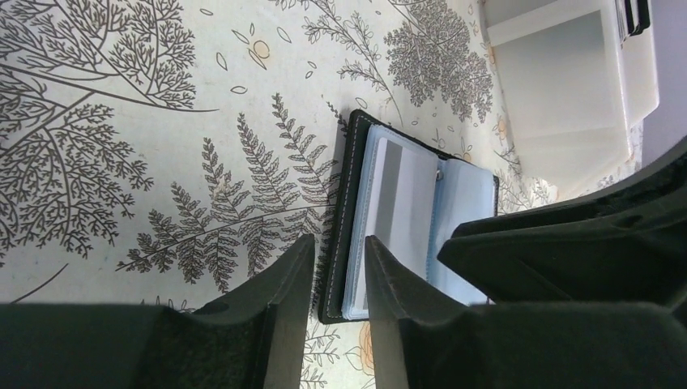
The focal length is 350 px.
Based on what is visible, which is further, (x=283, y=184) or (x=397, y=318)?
(x=283, y=184)

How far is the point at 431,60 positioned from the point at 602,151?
0.138 m

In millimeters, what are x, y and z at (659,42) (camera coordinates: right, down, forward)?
(607, -300, 666)

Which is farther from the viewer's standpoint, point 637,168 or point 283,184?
point 637,168

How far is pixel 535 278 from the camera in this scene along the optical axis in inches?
6.07

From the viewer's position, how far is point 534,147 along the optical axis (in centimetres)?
27.9

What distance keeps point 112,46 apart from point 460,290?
0.214 metres

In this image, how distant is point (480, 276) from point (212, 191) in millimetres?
128

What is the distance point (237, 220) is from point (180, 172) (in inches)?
1.12

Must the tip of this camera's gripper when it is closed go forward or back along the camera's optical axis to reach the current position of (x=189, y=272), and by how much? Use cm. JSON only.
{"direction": "back", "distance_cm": 2.1}

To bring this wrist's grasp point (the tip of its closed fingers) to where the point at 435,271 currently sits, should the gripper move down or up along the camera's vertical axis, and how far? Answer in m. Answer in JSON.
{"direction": "down", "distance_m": 0.026}

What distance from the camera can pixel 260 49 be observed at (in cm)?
14.6

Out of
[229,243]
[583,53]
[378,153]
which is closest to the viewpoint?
[229,243]

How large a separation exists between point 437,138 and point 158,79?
6.39 inches

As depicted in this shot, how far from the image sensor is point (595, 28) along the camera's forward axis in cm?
21.5

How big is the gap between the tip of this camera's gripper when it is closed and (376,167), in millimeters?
45

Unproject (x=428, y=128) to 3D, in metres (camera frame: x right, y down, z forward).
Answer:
(0.052, -0.044, 0.219)

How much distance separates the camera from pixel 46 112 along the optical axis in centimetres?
10.2

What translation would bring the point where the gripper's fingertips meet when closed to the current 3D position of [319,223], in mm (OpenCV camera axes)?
(-10, -7, 16)

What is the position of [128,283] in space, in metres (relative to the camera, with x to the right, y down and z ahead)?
(-0.073, 0.028, 0.115)

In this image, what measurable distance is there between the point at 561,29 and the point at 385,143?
0.517 feet

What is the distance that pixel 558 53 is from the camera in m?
0.237

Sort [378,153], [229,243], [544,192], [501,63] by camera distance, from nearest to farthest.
[229,243] < [378,153] < [501,63] < [544,192]

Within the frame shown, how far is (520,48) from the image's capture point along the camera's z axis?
0.254 meters

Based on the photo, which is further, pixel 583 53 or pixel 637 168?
pixel 637 168

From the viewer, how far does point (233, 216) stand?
0.139 m

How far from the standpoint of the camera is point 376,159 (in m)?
0.173
